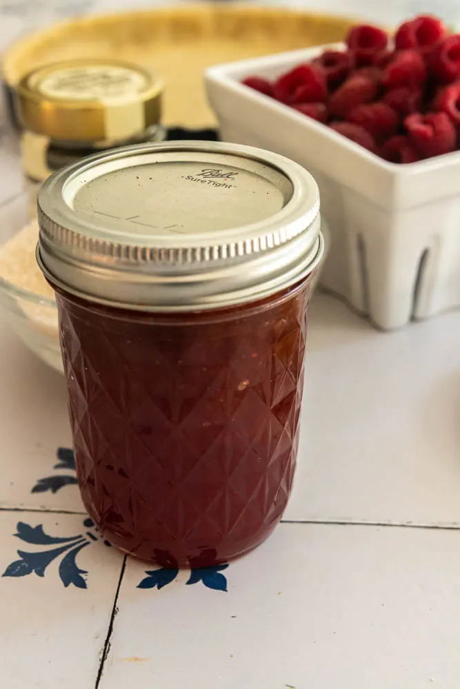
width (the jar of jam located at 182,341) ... 0.06m
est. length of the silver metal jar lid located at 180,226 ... 0.07m
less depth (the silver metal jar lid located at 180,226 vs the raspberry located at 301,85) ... The silver metal jar lid
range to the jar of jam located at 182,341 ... 0.28m
